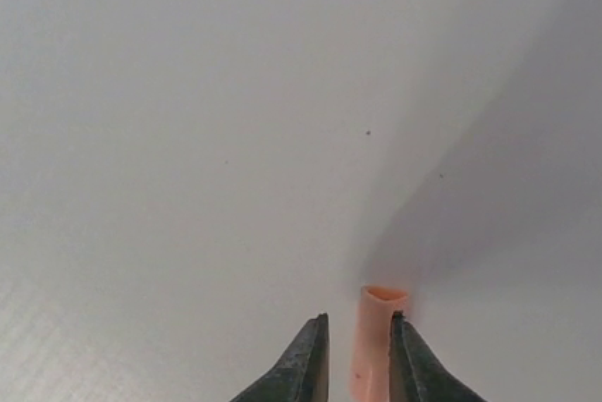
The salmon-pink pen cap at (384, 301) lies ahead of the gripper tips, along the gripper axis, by 1 cm.
